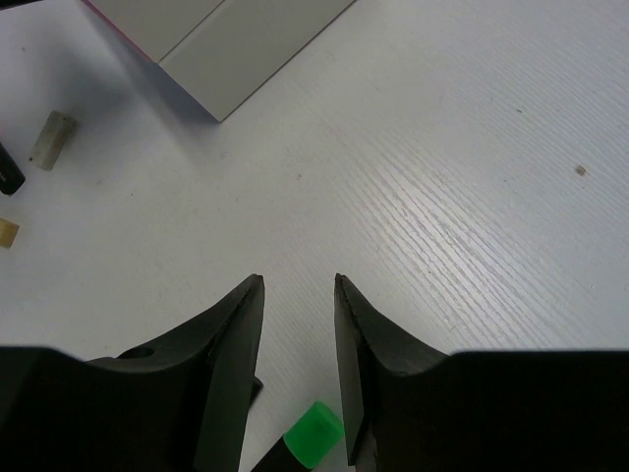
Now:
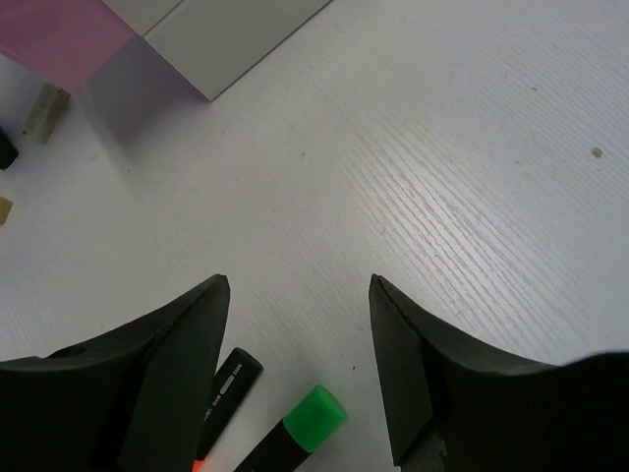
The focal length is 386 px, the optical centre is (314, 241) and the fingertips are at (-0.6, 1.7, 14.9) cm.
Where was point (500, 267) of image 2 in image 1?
[492, 283]
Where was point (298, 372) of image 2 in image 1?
[298, 388]
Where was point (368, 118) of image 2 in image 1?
[361, 141]
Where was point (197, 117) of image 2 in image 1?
[206, 138]
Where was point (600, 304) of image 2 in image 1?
[590, 317]
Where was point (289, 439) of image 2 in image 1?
[290, 456]
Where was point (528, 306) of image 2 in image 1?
[519, 320]
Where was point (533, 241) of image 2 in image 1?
[522, 256]
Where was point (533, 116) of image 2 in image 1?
[518, 137]
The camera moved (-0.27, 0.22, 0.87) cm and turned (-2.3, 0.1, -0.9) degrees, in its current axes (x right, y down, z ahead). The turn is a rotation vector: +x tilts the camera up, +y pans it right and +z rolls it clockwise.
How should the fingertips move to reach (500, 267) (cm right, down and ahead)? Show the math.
In image 1: (492, 283)
Lens distortion: small, but there's too little parallax to triangulate reliably
Depth by eye: about 23.5 cm
Right of the camera = (x - centre x) * depth / focal length = (500 - 314) * 23.5 / 386 = 11.3 cm
Down from the camera = (y - centre y) * depth / focal length = (267 - 241) * 23.5 / 386 = 1.6 cm
From the fingertips = (right, down, depth) - fingertips = (11.3, 1.6, 23.5) - (-0.6, 1.7, 14.9) = (11.9, -0.1, 8.6) cm
Between the fingers? no
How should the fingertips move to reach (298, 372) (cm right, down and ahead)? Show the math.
In image 1: (298, 388)
Lens distortion: small
Without the rotation = (298, 388) rotated by (2.3, -0.1, 0.9) degrees = (295, 370)
Disparity in x = 295 - 298 = -3 px, too small to triangulate
Depth by eye: about 25.7 cm
Right of the camera = (x - centre x) * depth / focal length = (298 - 314) * 25.7 / 386 = -1.1 cm
Down from the camera = (y - centre y) * depth / focal length = (372 - 241) * 25.7 / 386 = 8.7 cm
From the fingertips = (right, down, depth) - fingertips = (-1.1, 8.7, 25.7) - (-0.6, 1.7, 14.9) = (-0.5, 7.0, 10.8) cm
Between the fingers? no
